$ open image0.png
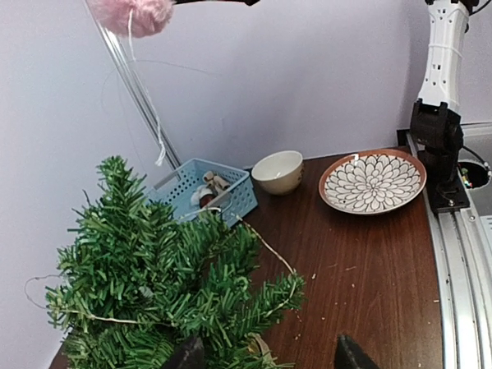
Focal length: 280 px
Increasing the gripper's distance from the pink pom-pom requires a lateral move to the right.
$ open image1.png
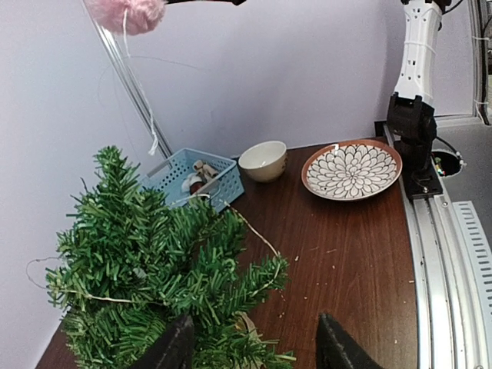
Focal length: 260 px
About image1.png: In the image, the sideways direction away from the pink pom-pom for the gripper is right.
